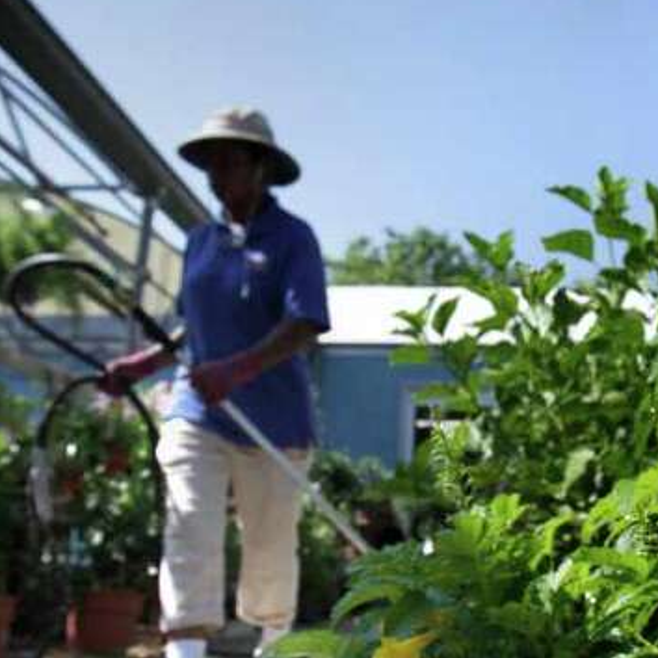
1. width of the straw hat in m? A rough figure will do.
0.3
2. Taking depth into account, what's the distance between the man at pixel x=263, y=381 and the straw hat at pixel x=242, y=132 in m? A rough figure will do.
0.7
